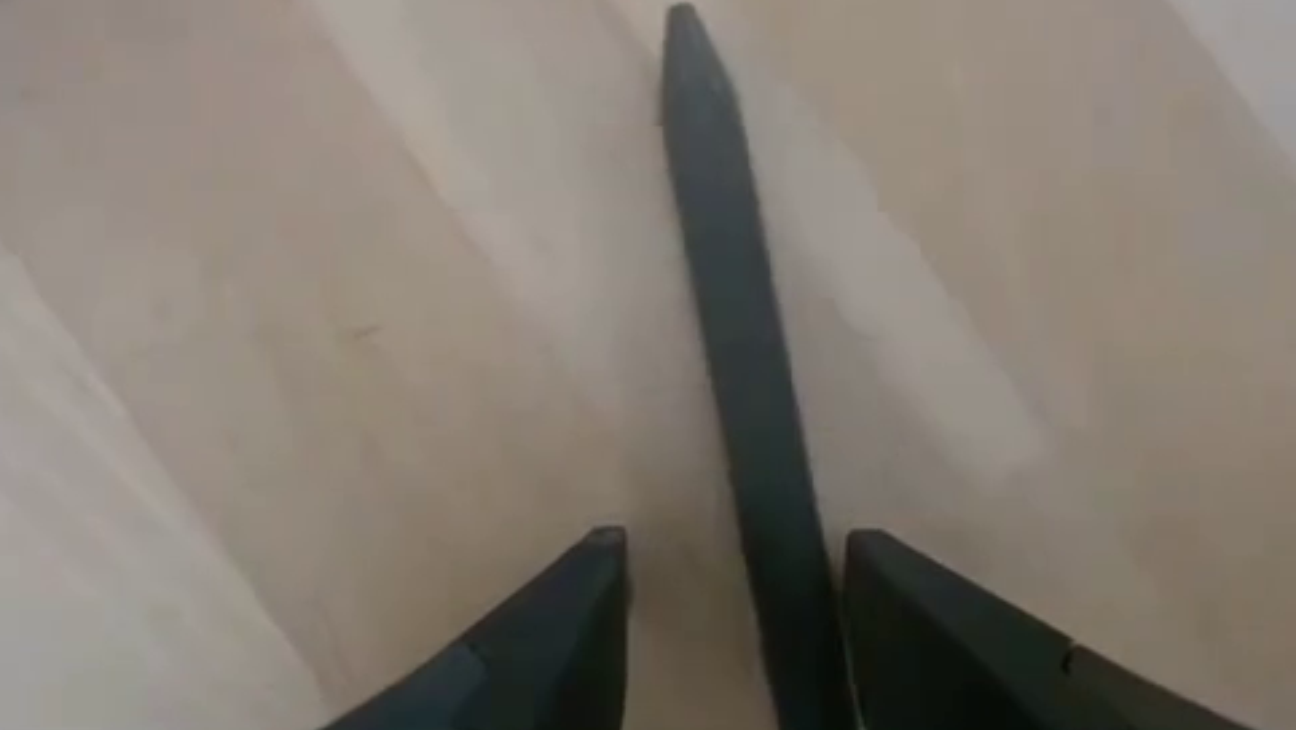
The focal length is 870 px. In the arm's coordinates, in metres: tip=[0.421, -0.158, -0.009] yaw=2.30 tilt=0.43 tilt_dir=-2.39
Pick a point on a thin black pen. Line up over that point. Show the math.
Thin black pen: at (749, 438)
Spot straight below the gripper: (744, 578)
Gap right in the image ~ 0.000 m
Gap up in the image ~ 0.018 m
Image right, in the arm's axes = (cos(yaw), sin(yaw)) = (cos(2.30), sin(2.30)) = (-0.666, 0.746)
Image up, in the arm's axes = (-sin(yaw), cos(yaw)) = (-0.746, -0.666)
Move = gap right * image right + gap up * image up = 0.000 * (-0.666, 0.746) + 0.018 * (-0.746, -0.666) = (-0.013, -0.012) m
Goal = tip + move = (0.421, -0.158) + (-0.013, -0.012) = (0.408, -0.170) m
Length of the move = sqrt((-0.013)**2 + (-0.012)**2) = 0.018 m
Already lined up (within 0.02 m)? 0.018 < 0.02, so yes
